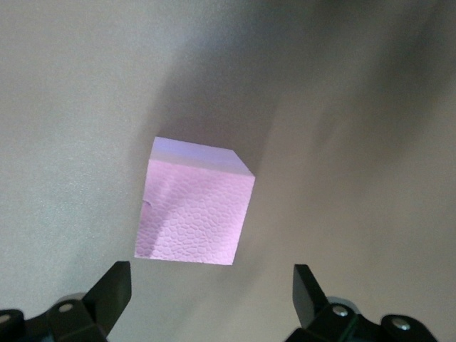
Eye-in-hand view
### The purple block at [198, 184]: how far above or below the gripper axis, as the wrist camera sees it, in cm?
Up by 5.7 cm

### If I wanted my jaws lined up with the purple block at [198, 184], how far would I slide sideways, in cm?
Left by 0.7 cm

